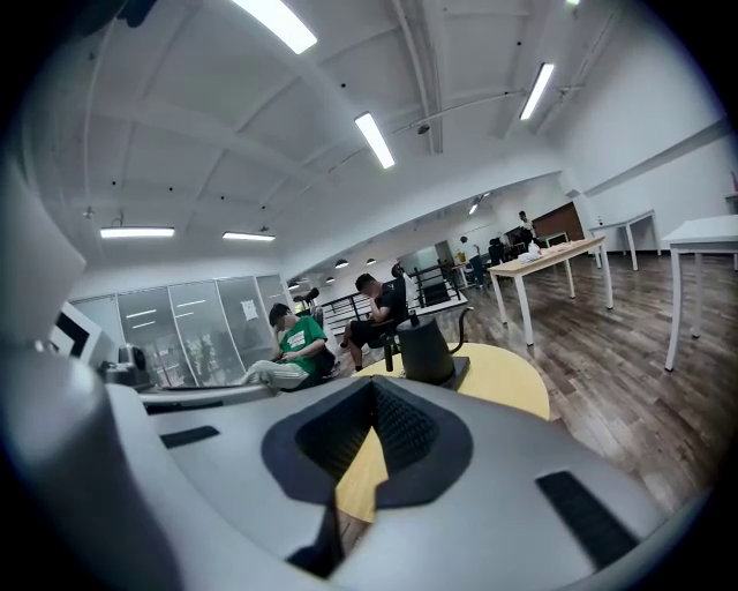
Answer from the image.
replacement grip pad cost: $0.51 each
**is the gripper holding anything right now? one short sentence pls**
No, there's nothing between the gripper's fingers.

**How far is pixel column 277, row 233 from where the picture was taken in metres? Return JSON.**
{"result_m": 5.06}

**Has the kettle seen at column 427, row 353 got more than 0.2 meters of space between it and the camera? Return JSON.**
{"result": true}

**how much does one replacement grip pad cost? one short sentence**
One replacement grip pad costs $0.51.

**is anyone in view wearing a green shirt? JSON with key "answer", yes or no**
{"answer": "yes"}

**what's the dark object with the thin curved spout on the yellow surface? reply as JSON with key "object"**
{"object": "gooseneck kettle"}

